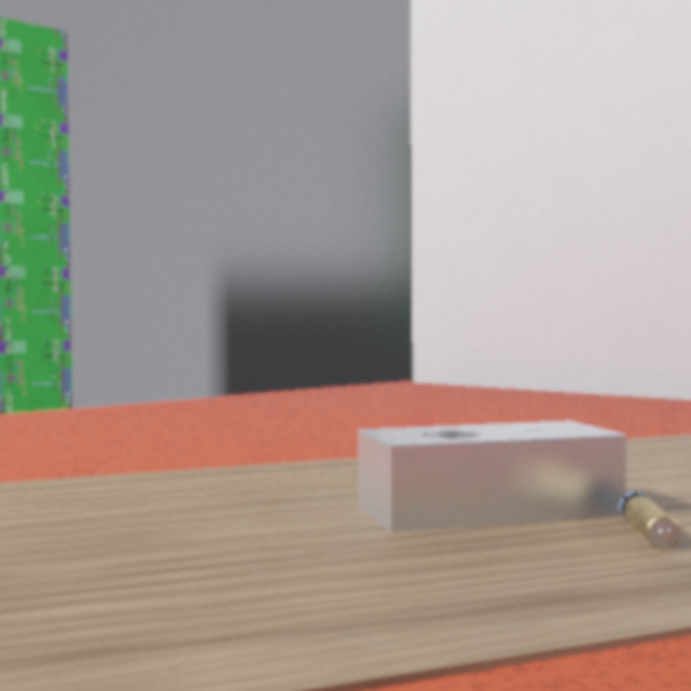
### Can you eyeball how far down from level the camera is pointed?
2 deg

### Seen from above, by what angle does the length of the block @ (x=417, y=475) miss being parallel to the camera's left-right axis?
14 deg

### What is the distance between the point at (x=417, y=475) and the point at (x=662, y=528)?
8.1 cm

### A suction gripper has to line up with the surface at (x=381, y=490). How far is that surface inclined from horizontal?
90 deg

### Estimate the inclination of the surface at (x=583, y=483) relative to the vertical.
0 deg

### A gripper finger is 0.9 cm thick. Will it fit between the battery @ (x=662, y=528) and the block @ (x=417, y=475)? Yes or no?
No

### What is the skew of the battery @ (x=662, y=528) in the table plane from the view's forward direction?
4 deg

